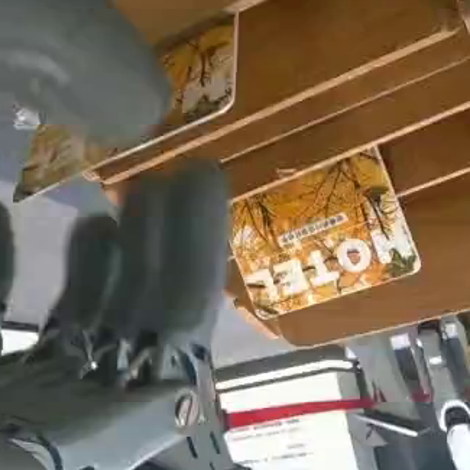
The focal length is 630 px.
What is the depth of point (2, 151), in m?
1.81
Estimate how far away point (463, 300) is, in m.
0.21
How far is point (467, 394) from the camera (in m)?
1.93
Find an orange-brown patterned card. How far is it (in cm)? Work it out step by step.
Position in the image: (324, 245)
Edge pixels: (239, 268), (399, 207)
Size in pixels = √((399 - 239)² + (268 - 207)²) = 171 px
True size ≈ 5.3 cm
Distance = focal length × true size / size in pixels = 630 × 5.3 / 171 = 19.5 cm
